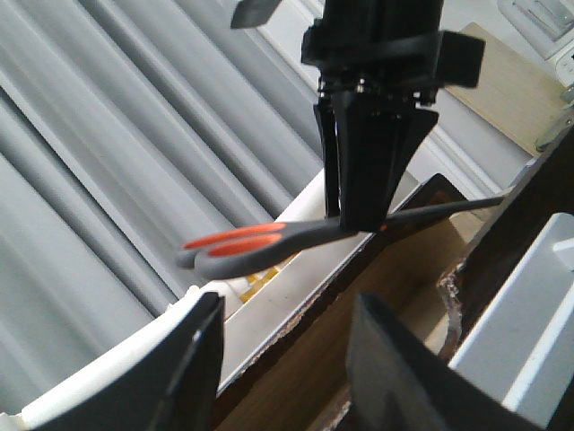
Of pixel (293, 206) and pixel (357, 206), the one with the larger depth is pixel (293, 206).
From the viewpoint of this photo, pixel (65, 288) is 76.5 cm away.
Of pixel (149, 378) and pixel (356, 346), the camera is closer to pixel (149, 378).
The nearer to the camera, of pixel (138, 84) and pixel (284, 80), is pixel (138, 84).
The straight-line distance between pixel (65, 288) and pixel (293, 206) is 59.6 cm.
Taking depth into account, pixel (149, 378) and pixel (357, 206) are 17.6 cm apart.
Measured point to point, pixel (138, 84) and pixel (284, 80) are 34.5 cm apart.
